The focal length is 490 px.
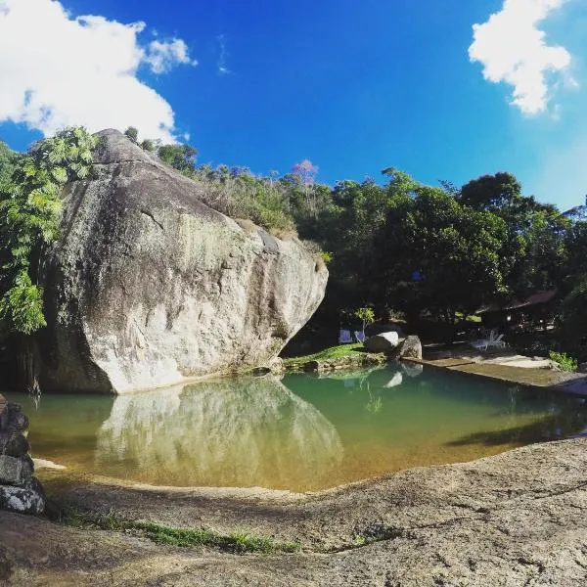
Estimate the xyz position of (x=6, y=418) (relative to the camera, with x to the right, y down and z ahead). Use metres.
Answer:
(-3.19, 1.39, 5.43)

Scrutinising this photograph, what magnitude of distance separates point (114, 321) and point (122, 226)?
125 inches

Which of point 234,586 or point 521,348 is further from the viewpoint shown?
point 521,348

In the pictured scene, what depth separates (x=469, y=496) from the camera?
204 inches

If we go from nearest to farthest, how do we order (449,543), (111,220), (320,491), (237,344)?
(449,543)
(320,491)
(111,220)
(237,344)

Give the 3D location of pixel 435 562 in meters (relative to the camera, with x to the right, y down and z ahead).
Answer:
(1.01, 1.91, 3.47)

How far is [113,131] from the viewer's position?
20500 mm

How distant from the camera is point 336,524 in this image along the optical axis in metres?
4.80

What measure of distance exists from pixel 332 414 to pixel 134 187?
1060cm

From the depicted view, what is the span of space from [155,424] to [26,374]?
773 centimetres

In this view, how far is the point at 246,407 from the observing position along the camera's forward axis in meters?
12.9

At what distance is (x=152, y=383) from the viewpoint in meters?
16.2

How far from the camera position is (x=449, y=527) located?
13.8 ft

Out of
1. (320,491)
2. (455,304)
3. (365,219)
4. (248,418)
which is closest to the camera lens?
(320,491)

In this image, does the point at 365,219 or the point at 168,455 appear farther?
the point at 365,219

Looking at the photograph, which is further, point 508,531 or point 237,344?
point 237,344

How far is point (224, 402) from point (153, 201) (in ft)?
24.6

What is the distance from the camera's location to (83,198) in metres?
17.0

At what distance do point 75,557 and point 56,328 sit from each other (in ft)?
43.8

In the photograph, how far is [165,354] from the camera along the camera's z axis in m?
16.7

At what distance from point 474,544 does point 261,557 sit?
1678mm

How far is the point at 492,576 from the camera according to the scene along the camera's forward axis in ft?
10.4

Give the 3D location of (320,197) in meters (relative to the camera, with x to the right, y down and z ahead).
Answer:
(2.78, -9.94, 50.34)
